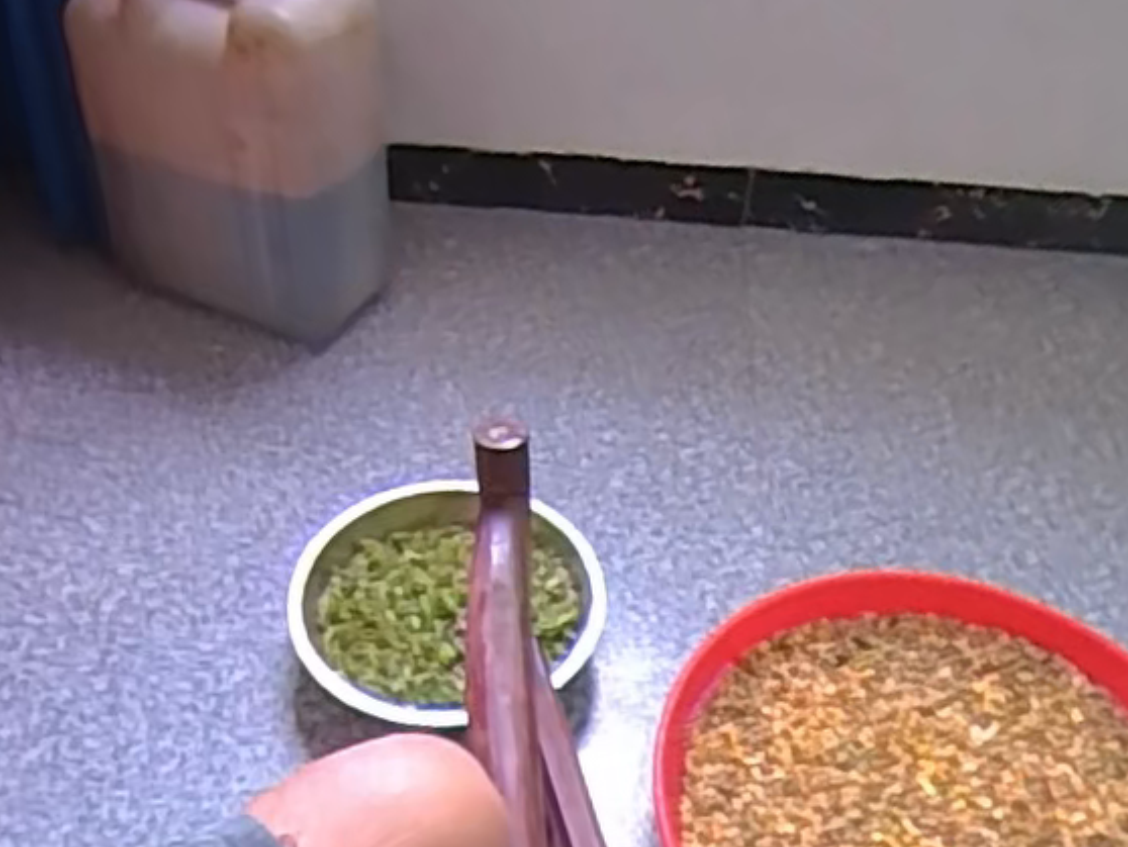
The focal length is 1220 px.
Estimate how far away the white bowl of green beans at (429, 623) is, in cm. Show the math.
Edge pixels: (286, 605), (608, 605)
Physical size ≈ 29.3 cm
Size in pixels = 608 - 286 = 322 px
Distance from the camera = focal length · physical size / size in pixels = 1220 · 29.3 / 322 = 111.0 cm
